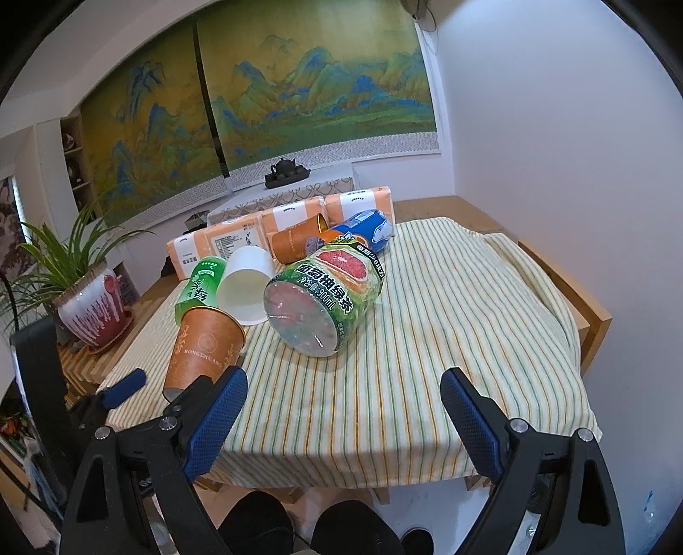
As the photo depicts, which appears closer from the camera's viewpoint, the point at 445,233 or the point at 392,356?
the point at 392,356

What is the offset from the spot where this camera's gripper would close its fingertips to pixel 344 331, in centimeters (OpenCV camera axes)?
(0.0, -0.9, 7.9)

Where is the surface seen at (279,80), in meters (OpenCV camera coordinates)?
(-0.410, -1.391, 1.245)

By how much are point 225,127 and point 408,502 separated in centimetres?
222.0

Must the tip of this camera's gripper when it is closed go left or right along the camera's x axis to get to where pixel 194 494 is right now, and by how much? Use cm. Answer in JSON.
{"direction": "left", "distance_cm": 3.8}

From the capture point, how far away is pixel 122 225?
5.687ft

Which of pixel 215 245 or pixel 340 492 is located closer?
pixel 215 245

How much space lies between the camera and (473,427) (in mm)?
74

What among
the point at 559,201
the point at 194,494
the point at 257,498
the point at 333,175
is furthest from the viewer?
the point at 333,175

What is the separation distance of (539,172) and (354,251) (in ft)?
3.198

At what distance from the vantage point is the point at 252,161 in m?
1.571

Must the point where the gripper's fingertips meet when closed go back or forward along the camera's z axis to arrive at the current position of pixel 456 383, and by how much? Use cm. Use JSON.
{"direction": "back", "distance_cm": 3.6}

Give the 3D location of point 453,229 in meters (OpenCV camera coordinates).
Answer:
(0.193, -0.116, 0.422)

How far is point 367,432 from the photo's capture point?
0.560 feet

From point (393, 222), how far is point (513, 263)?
211mm

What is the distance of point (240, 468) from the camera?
0.184m

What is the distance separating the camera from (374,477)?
18.2 centimetres

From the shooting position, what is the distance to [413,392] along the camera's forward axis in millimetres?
191

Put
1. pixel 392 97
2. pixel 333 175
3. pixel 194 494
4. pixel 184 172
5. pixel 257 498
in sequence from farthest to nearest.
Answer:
pixel 184 172 → pixel 392 97 → pixel 333 175 → pixel 257 498 → pixel 194 494

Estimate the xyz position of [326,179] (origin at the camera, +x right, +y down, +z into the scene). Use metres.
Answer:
(-0.072, -0.513, 1.078)

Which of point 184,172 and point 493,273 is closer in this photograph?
point 493,273

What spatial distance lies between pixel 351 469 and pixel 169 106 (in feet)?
7.393

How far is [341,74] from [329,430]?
1836mm

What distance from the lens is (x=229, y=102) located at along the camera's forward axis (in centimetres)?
130.2

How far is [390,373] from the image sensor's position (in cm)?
21.2

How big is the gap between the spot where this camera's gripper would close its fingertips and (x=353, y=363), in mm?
104

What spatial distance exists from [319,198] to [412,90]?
151.5 centimetres
